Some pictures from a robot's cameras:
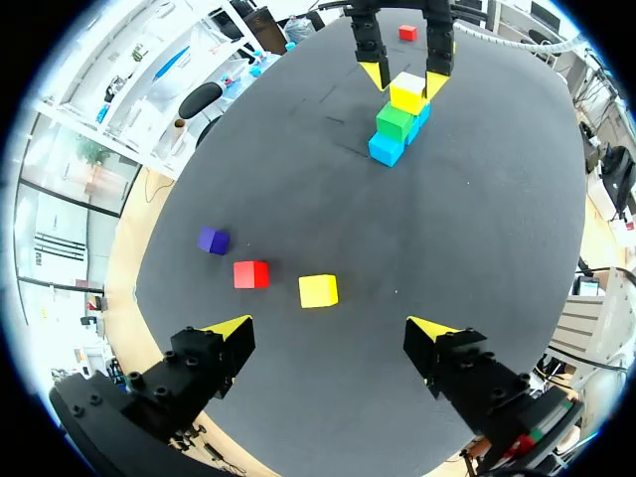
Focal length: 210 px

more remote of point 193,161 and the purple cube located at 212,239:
Point 193,161
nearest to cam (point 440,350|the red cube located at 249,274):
Point 440,350
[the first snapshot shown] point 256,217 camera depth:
10.4 inches
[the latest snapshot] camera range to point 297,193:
9.9 inches
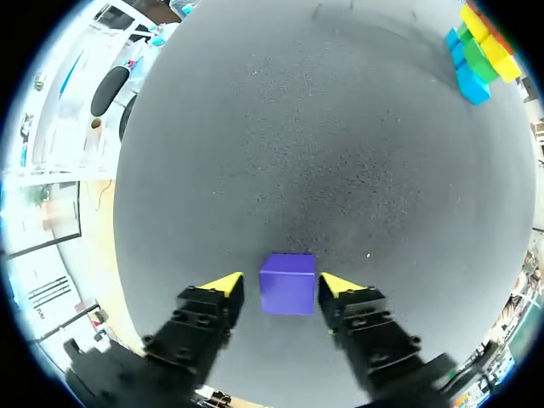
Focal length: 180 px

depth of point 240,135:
4.5 inches
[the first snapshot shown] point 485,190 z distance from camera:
7.5 inches
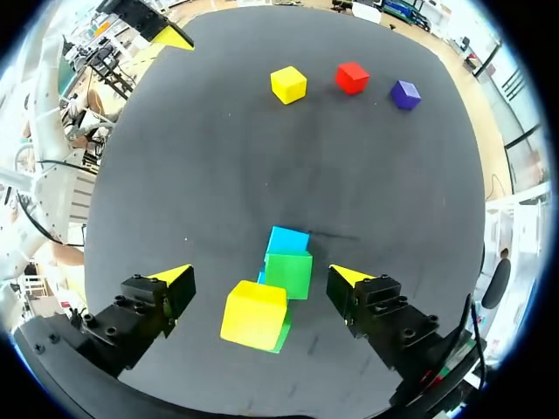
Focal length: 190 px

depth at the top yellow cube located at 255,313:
3.2 inches
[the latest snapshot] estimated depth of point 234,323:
3.2 inches
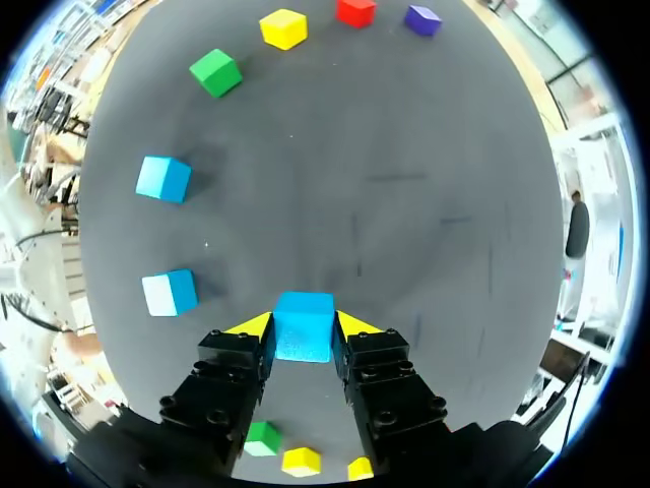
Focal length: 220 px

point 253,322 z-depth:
3.5 inches
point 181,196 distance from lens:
5.6 inches
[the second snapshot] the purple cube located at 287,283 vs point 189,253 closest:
The purple cube located at 287,283
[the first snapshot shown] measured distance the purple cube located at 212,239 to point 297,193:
5.0 inches
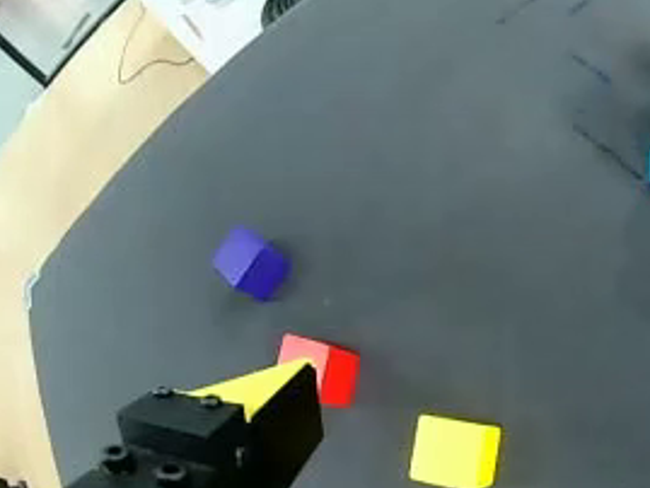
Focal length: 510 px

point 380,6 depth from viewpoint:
14.6 inches
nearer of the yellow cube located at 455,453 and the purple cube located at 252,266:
The yellow cube
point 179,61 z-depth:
80.6 inches
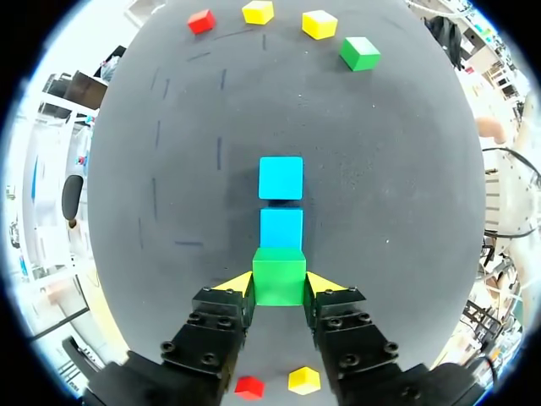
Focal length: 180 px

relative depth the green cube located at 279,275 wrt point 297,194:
-1.0 inches
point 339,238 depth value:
5.9 inches
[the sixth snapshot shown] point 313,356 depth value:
6.1 inches
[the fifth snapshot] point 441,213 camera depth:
10.9 inches
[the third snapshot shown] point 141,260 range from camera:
7.3 inches
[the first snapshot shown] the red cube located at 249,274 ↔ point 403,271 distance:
6.5 inches
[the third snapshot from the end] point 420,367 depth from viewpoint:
5.6 inches
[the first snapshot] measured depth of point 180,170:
46.0 inches
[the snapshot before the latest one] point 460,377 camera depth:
9.4 inches
